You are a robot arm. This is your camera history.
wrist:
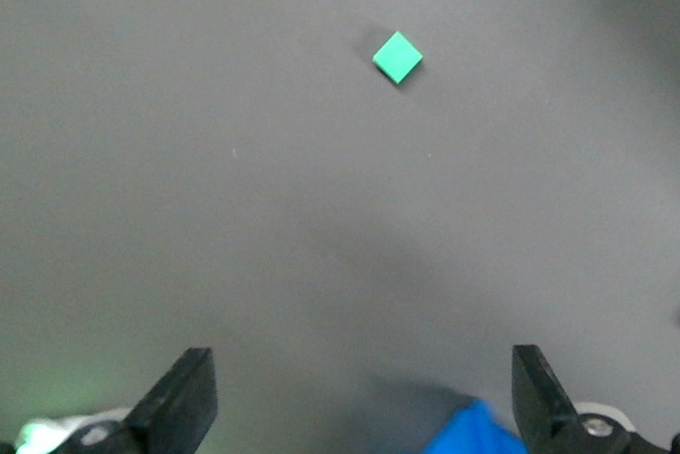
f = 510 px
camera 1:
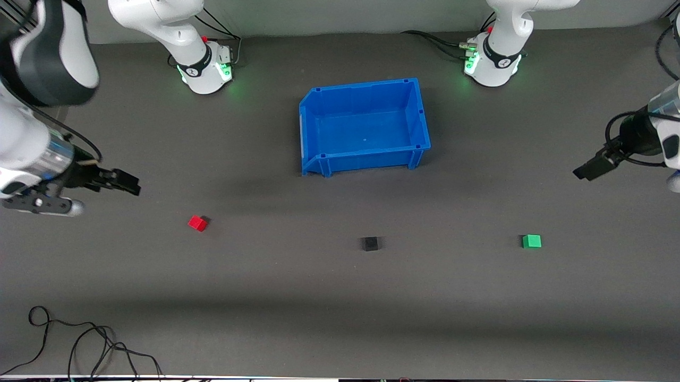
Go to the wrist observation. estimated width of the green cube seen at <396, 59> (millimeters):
42
